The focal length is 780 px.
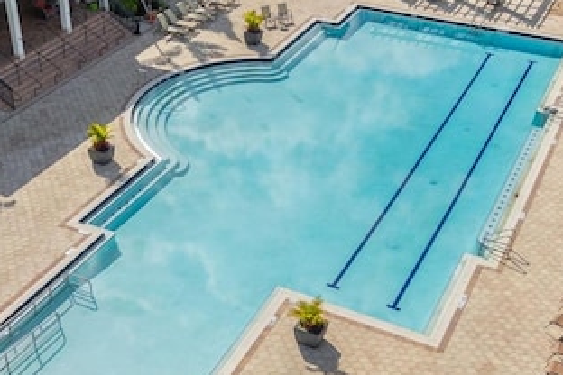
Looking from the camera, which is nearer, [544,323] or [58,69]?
[544,323]

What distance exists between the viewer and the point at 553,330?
20.5m

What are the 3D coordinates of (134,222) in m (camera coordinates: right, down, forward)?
(-4.63, 1.10, 24.41)

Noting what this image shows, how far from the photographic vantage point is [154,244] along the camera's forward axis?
23616 millimetres

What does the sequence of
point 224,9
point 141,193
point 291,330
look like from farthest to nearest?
point 224,9 > point 141,193 > point 291,330

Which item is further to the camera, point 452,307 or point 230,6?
point 230,6

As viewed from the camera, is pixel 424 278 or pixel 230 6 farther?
pixel 230 6

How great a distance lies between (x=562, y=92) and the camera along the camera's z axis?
106 feet

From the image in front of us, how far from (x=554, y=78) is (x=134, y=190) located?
18.4 metres

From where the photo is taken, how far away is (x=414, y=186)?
2737cm

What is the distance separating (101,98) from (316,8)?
13620 millimetres

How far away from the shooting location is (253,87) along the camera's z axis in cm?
3268

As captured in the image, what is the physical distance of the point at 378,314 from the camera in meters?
21.8

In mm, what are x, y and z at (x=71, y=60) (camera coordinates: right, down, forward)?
(-8671, -5226, 32314)

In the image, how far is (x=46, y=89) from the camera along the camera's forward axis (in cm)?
3047

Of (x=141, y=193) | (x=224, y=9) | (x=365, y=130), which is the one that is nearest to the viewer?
(x=141, y=193)

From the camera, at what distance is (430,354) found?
19531 millimetres

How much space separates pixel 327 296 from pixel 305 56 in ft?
52.3

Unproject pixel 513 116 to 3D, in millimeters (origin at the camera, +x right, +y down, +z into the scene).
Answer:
(8974, -2709, 31931)

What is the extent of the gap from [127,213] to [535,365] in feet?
41.9

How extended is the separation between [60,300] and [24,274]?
1.26 metres

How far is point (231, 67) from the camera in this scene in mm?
33405

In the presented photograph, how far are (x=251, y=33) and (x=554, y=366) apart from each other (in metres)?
20.7
